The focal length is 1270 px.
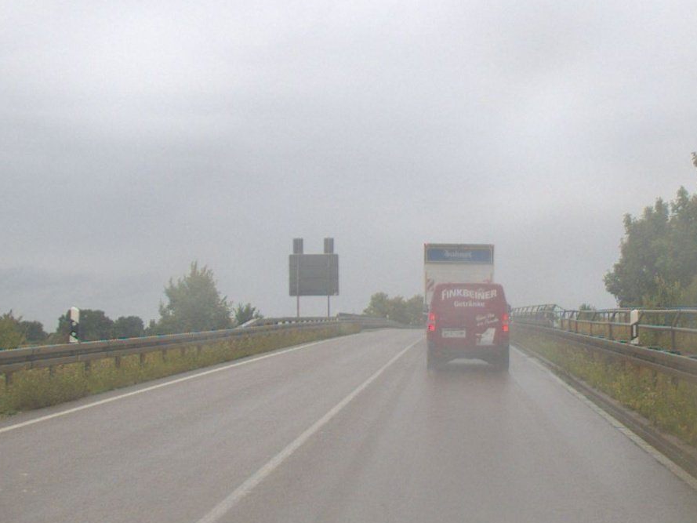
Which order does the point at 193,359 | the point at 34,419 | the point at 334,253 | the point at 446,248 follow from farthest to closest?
1. the point at 334,253
2. the point at 446,248
3. the point at 193,359
4. the point at 34,419

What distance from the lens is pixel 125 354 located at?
2395cm

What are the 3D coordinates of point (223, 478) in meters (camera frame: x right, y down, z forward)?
(-1.05, 1.76, 10.87)

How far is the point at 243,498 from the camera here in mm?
9703

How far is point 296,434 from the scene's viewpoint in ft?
46.8

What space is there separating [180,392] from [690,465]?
10624 mm

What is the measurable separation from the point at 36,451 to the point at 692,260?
130ft

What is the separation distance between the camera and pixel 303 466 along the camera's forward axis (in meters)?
11.6

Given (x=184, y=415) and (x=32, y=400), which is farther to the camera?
(x=32, y=400)

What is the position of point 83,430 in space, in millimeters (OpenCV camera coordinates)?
(-3006, 1850, 14801)

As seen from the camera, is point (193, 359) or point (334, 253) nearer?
point (193, 359)

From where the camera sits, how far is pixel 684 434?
13.2 metres

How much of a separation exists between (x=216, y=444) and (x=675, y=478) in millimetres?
4888

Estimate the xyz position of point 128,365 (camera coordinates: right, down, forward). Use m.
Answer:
(-4.34, 1.97, 25.64)

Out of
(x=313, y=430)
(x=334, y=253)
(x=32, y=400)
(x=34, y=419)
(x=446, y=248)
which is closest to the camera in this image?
(x=313, y=430)

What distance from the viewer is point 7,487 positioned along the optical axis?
1042 centimetres

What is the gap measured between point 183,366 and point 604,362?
9.21 m

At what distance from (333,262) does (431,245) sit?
32.1 m

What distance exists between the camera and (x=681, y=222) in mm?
49929

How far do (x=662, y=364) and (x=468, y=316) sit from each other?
30.0 ft

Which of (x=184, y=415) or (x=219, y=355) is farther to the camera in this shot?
(x=219, y=355)

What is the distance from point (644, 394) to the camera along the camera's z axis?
1782cm

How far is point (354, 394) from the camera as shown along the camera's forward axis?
20.4 m
